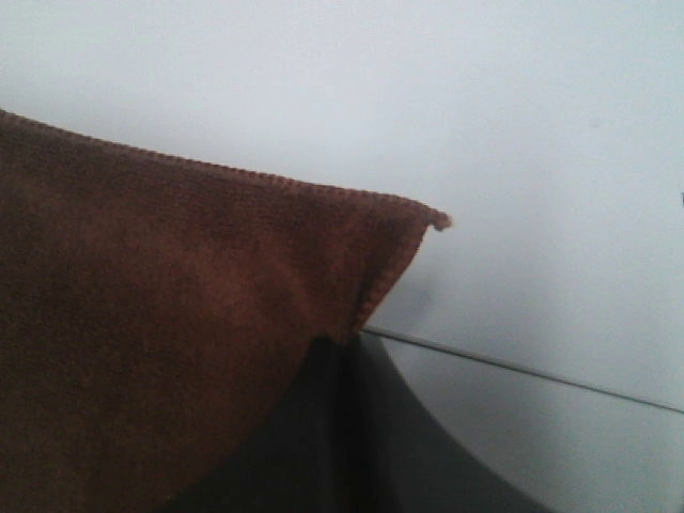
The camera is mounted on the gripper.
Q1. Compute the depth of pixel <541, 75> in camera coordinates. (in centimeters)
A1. 25.1 centimeters

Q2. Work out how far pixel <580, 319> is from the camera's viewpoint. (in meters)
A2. 0.207 meters

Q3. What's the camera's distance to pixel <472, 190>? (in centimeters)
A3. 22.1 centimeters

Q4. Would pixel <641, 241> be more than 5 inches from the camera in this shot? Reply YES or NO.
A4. YES

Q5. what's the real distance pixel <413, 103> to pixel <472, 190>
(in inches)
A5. 1.9 inches

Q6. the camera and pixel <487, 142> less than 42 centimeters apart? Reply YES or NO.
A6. YES

